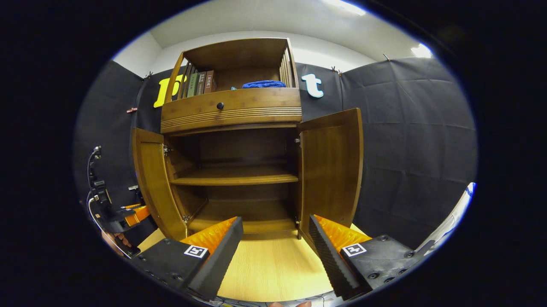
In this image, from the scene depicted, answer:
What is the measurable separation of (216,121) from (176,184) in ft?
1.174

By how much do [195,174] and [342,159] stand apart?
63.9cm

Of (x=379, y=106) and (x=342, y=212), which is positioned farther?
(x=379, y=106)

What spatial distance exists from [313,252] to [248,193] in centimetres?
58.7

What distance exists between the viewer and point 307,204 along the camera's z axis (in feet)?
1.488

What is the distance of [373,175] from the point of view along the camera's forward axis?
871 mm

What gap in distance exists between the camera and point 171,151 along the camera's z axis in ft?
1.503

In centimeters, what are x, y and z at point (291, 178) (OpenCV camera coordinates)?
(6.5, 9.3, 52.2)

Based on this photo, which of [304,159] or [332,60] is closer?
[304,159]

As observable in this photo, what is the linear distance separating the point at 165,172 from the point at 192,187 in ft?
0.840

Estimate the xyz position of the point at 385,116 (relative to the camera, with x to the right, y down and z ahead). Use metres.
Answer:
(0.819, -0.338, 0.721)

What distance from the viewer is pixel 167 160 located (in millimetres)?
421

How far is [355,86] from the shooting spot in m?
0.947

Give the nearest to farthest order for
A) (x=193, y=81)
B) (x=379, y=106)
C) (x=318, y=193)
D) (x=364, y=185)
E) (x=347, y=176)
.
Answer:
(x=347, y=176), (x=318, y=193), (x=193, y=81), (x=379, y=106), (x=364, y=185)

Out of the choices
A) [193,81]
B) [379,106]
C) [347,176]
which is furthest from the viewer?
[379,106]

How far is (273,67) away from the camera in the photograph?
78.7 cm

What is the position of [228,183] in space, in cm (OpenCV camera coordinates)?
(-17.1, 11.3, 48.2)

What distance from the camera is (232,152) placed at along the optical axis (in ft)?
2.721

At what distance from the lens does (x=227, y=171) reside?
66.3cm

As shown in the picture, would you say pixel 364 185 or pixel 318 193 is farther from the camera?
pixel 364 185

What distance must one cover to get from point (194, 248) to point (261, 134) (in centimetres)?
82.0

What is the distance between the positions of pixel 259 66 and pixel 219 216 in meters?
1.123

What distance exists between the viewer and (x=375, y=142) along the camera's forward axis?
84.5cm
